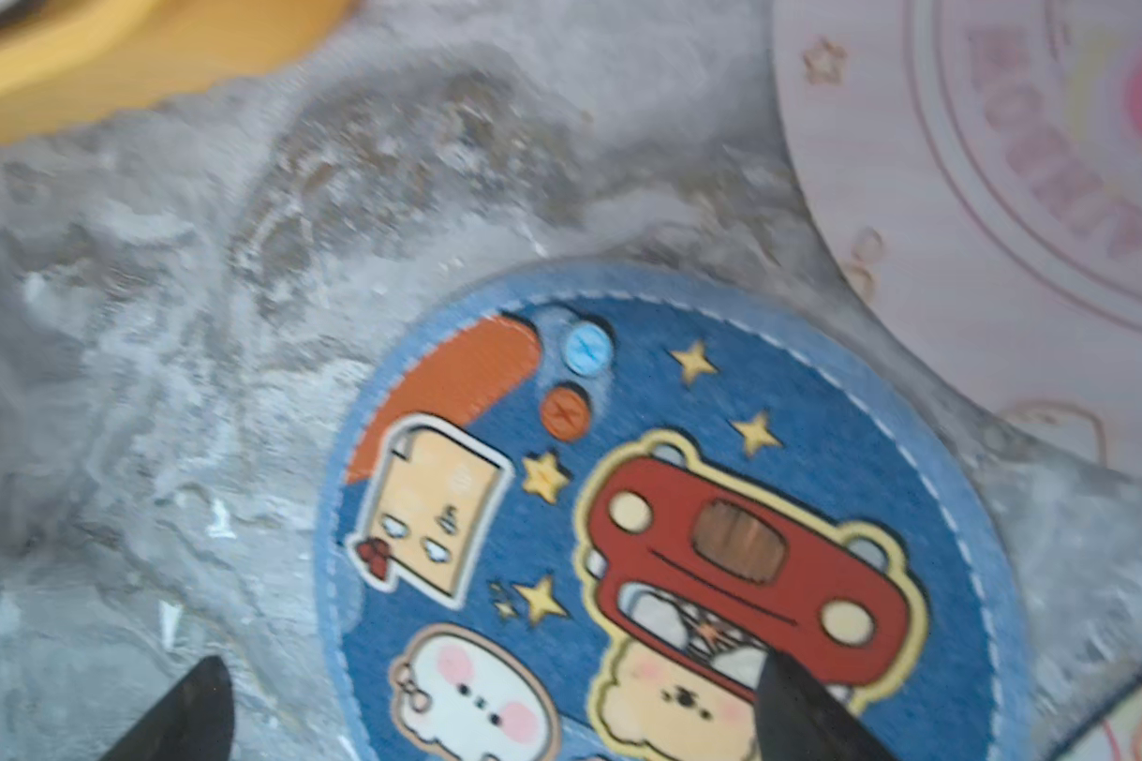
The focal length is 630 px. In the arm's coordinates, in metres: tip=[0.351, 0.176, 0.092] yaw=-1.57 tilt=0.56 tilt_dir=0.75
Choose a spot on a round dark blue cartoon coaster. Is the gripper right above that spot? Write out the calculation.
Round dark blue cartoon coaster: pixel (632, 487)
Where the gripper would land: (623, 521)
Offset right in the image ≈ 0.002 m
Offset up in the image ≈ 0.008 m
Image right, in the arm's axes = (cos(yaw), sin(yaw)) = (cos(-1.57), sin(-1.57)) = (0.001, -1.000)
Image up, in the arm's axes = (-sin(yaw), cos(yaw)) = (1.000, 0.001)
Move = offset right × image right + offset up × image up = 0.002 × (0.001, -1.000) + 0.008 × (1.000, 0.001) = (0.008, -0.002) m
New position = tip + move = (0.351, 0.176) + (0.008, -0.002) = (0.359, 0.174) m
Length of the move = √(0.008² + (-0.002)²) = 0.008 m
Lined up (within 0.02 m)? 0.008 < 0.02, so yes
